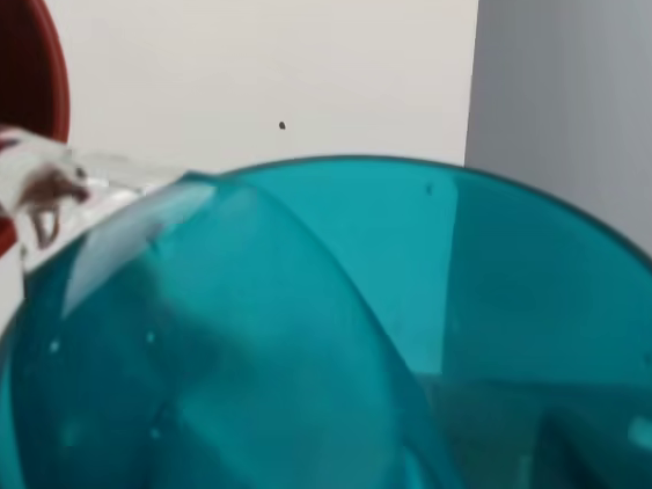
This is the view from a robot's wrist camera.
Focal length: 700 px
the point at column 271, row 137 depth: 29.5 centimeters.
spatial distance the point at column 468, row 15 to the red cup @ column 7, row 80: 31.6 centimeters.
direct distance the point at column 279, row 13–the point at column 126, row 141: 9.5 centimeters.
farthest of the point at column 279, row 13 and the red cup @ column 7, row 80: The point at column 279, row 13.
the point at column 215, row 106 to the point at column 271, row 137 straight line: 3.1 centimeters.
